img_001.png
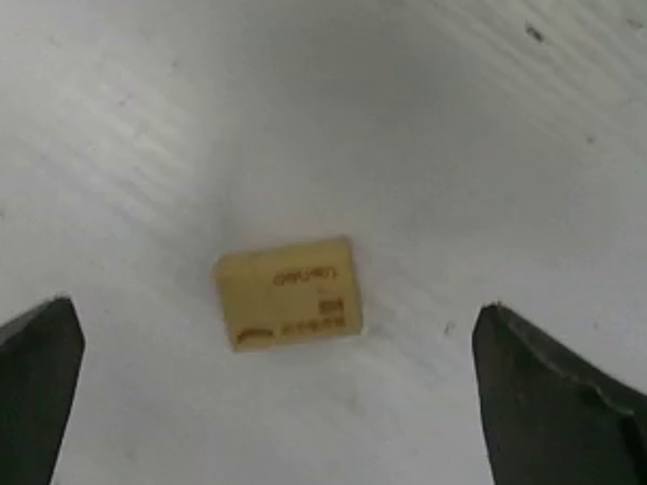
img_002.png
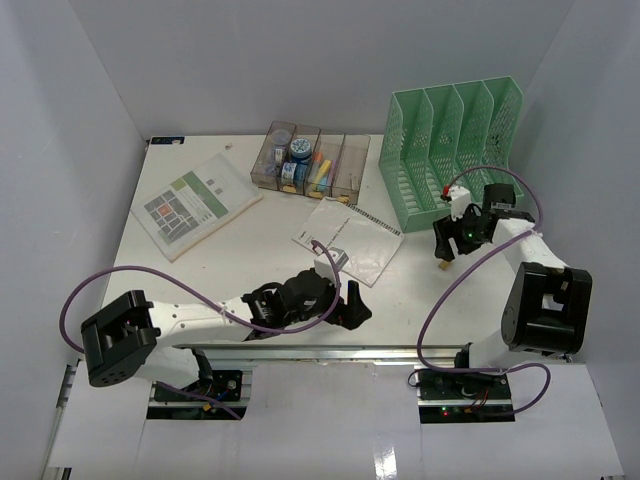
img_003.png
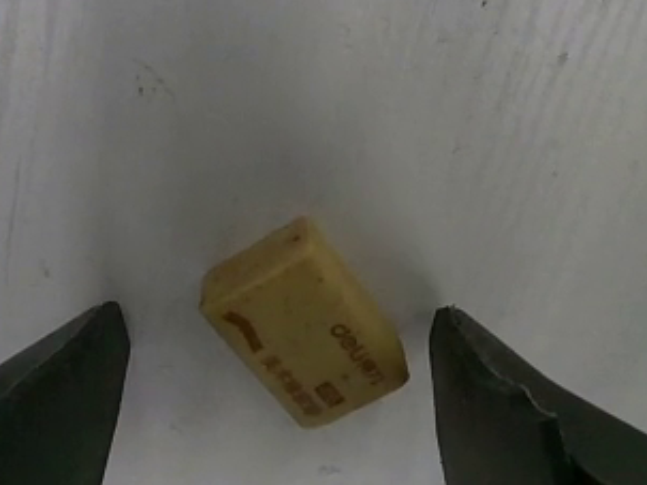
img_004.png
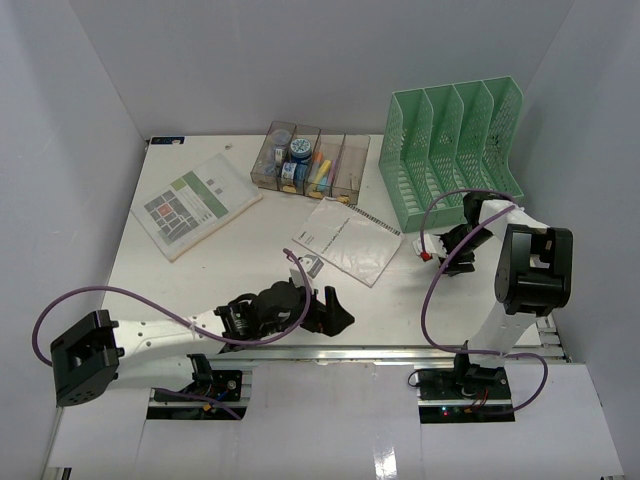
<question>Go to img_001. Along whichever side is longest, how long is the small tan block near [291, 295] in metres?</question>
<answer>0.033</answer>
